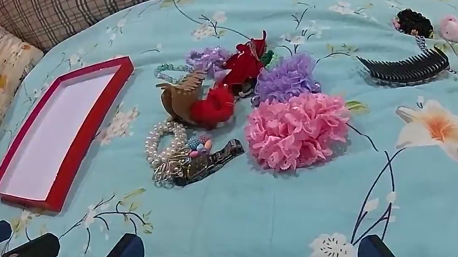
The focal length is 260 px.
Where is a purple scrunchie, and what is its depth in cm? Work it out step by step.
Pixel: (290, 79)
Edge pixels: (255, 87), (312, 71)
Apparent size = √((312 - 255)² + (87 - 71)²) = 59 px
Actual size ≈ 6.4 cm
Depth = focal length × actual size / apparent size = 260 × 6.4 / 59 = 28.2 cm
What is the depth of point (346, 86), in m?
0.27
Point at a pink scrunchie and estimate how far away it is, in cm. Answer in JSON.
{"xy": [292, 134], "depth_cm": 20.0}
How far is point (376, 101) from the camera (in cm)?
24.4
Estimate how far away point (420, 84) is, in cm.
25.0
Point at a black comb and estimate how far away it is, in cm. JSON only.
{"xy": [420, 68], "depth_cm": 25.6}
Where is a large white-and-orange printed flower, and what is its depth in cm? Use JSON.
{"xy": [429, 126], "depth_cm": 20.5}
